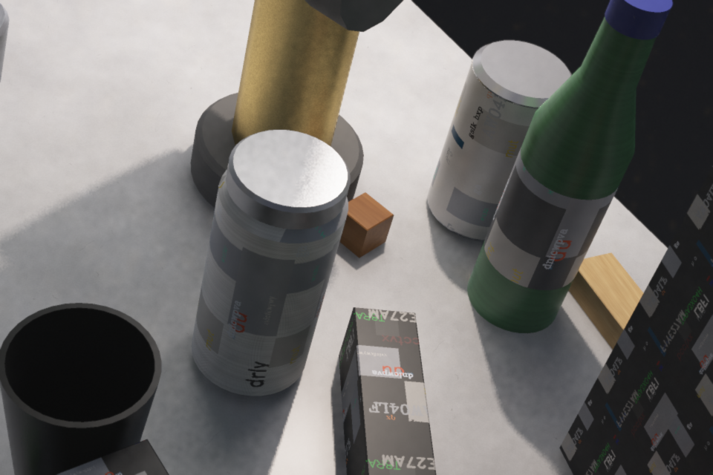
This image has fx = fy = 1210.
The spot at pixel (329, 151) or the block at pixel (365, 225), farther from camera?

block at pixel (365, 225)

Would you say the bottle at pixel (566, 176) lies more than 400 mm from where the camera is?

Yep

depth of the spot at pixel (672, 463)
(in millimetres) Just the number.

594

Who's farther from the camera here, the spot at pixel (569, 64) or the can at pixel (490, 132)?

spot at pixel (569, 64)

What distance is there between the can at pixel (490, 132) and the block at pixel (365, 225), in millimetres? Just the number.

96

Give me the range from the camera to the spot at pixel (403, 348). (in millimetres) Just the number.

666

which is deeper the spot at pixel (363, 429) or the spot at pixel (488, 99)

spot at pixel (488, 99)

What's the distance to the spot at pixel (528, 134) from the camera position, in millimetres? Just the number.

685

